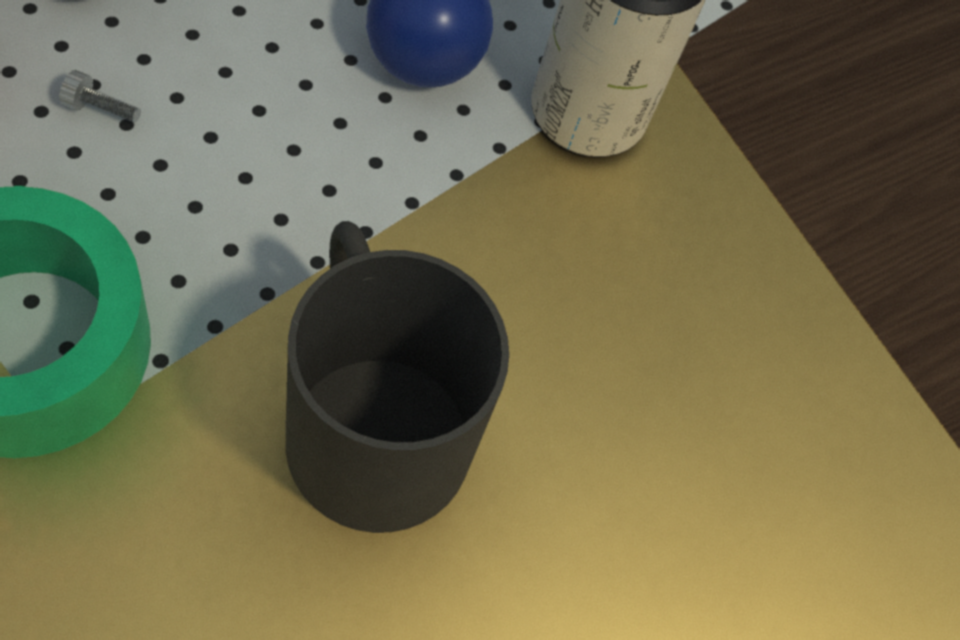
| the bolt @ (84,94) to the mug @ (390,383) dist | 0.22 m |
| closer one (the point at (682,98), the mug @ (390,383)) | the mug @ (390,383) |
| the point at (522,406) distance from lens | 0.58 m |
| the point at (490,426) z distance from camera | 0.57 m |
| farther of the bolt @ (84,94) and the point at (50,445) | the bolt @ (84,94) |
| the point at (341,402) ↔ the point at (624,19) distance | 0.22 m |
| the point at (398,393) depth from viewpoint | 0.57 m |
